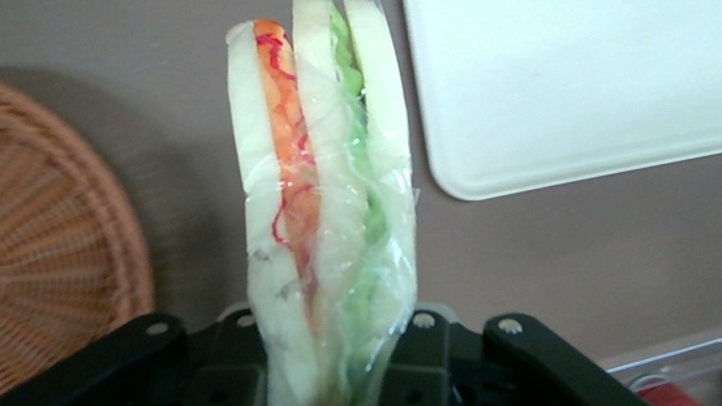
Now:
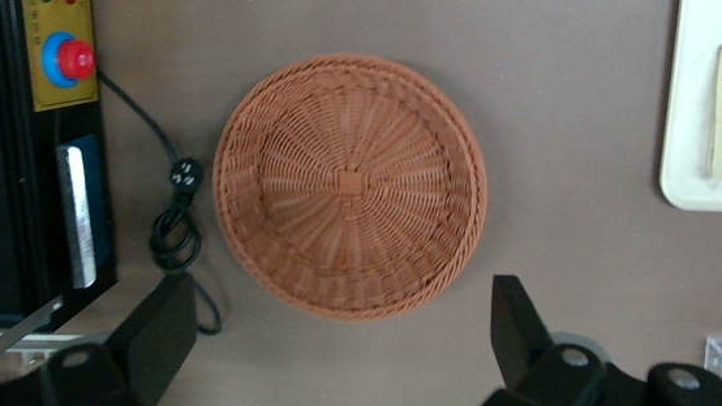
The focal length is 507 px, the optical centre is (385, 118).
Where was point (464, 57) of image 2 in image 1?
[96, 43]
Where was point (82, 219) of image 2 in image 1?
out of view
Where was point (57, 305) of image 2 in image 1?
out of view
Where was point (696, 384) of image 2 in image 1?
on the gripper
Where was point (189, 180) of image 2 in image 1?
out of view
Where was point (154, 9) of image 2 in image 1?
out of view
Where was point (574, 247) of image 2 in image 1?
hidden
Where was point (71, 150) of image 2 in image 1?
out of view
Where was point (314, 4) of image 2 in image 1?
out of view
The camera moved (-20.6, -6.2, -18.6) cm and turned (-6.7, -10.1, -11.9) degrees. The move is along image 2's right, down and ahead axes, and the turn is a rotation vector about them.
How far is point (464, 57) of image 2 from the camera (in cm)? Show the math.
Same point in image 1: (96, 43)
Lens distortion: small
With the camera's turn undone = (96, 43) rotated by (6.7, 10.1, 11.9) degrees = (224, -57)
Parallax in x = 224 − 464 = -240 px
Pixels from centre = 224 − 385 = -161 px
Depth = (focal length × move right − pixels from centre × move ahead) / parallax = (507 × (-20.6) − (-161) × (-18.6)) / (-240) = (-10444.2 − 2994.6) / (-240) = -13438.8 / (-240) = 56.0 cm
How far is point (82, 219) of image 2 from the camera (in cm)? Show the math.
Same point in image 1: out of view, so can't triangulate
Estimated depth ≈ 51.5 cm
